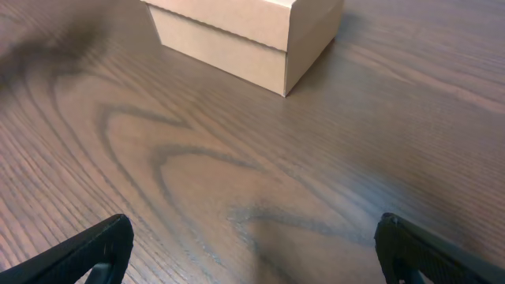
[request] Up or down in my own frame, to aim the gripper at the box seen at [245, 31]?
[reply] up
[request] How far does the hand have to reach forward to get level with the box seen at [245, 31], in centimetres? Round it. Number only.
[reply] 18
